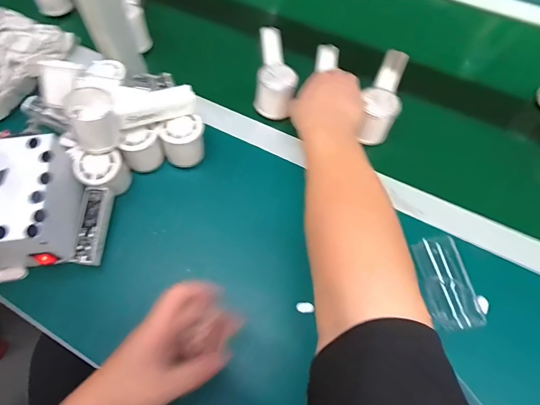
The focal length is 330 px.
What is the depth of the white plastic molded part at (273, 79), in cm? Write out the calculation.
Opposite edges: (278, 29), (271, 119)
Actual size ~ 13.9 cm
Apparent size = sqrt((278 - 271)**2 + (119 - 29)**2) = 90 px
Distance from the camera = focal length * actual size / apparent size = 330 * 13.9 / 90 = 51.0 cm
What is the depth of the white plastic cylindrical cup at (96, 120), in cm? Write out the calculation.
Opposite edges: (92, 87), (92, 153)
Actual size ~ 7.9 cm
Apparent size = 153 - 87 = 66 px
Distance from the camera = focal length * actual size / apparent size = 330 * 7.9 / 66 = 39.5 cm
